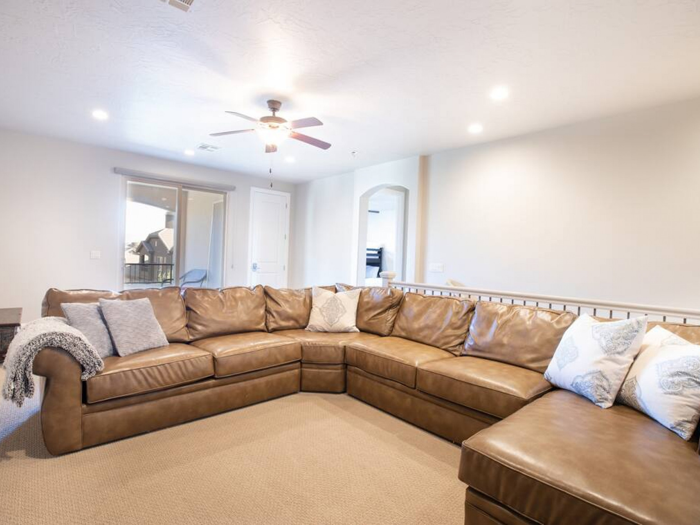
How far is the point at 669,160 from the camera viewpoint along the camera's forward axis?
3.13m

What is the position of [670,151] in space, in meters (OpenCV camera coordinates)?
(2.81, -0.98, 3.12)

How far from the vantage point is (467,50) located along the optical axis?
2.43m

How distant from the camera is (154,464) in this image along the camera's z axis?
6.76 feet

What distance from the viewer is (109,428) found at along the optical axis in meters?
2.25

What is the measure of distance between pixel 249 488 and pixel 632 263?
367cm

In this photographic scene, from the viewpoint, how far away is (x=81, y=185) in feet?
16.6

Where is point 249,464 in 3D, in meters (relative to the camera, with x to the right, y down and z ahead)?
(-0.58, 1.16, 2.08)

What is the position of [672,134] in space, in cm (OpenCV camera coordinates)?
(282, -112, 311)

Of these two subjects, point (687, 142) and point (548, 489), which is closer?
point (548, 489)

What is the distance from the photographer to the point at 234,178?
260 inches

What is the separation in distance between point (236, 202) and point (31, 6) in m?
4.53

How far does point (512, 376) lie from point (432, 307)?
1.07 meters

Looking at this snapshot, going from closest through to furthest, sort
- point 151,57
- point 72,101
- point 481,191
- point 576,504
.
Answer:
point 576,504, point 151,57, point 72,101, point 481,191

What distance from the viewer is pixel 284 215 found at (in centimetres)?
738

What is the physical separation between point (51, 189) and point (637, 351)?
21.1 ft

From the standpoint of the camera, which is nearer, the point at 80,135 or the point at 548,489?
the point at 548,489

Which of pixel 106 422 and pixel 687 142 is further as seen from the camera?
pixel 687 142

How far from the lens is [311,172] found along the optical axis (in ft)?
21.1

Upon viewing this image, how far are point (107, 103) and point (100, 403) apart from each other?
9.66 feet

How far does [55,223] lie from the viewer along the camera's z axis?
4902 mm

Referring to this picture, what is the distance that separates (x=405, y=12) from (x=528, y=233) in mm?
2810

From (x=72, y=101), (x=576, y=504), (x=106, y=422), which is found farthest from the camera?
(x=72, y=101)
